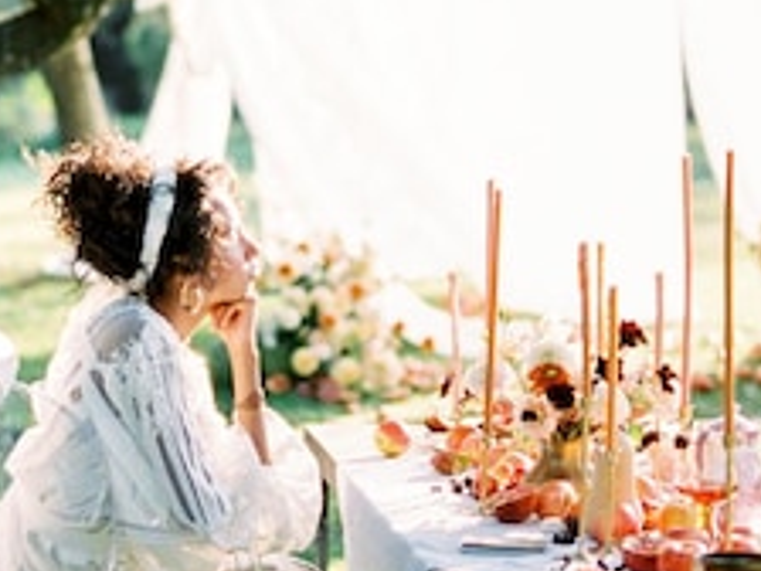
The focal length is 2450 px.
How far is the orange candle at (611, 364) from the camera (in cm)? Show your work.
Endpoints: (613, 285), (613, 465)
True size ~ 27.3 cm
Size in the image = 465 - 285 = 180 px
Distance = focal length * true size / size in the image = 2450 * 27.3 / 180 = 371.6 cm
